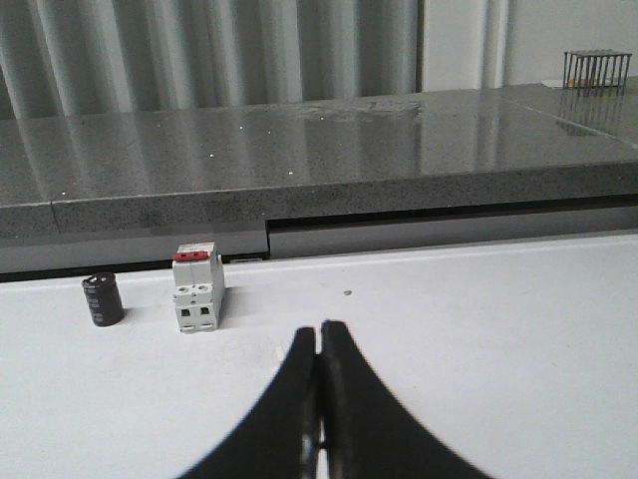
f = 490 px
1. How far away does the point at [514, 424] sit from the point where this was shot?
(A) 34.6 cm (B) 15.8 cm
A
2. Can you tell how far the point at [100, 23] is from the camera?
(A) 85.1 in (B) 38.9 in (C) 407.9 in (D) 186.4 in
B
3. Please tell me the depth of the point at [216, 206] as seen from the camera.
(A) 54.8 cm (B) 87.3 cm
A
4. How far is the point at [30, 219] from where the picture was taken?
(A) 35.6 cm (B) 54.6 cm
B
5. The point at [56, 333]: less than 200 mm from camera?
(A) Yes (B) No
B
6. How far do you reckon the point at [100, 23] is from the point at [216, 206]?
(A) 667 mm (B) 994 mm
A
